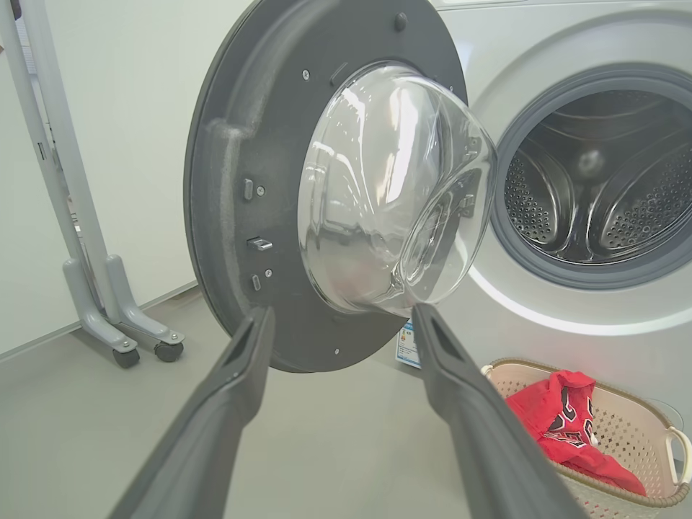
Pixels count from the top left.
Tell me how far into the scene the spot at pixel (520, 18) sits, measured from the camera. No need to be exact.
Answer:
48 centimetres
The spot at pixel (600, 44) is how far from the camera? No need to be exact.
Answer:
46 centimetres
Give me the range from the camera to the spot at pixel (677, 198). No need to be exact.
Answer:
48 centimetres
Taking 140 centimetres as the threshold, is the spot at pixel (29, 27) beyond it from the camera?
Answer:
no
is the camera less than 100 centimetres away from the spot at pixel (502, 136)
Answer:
yes
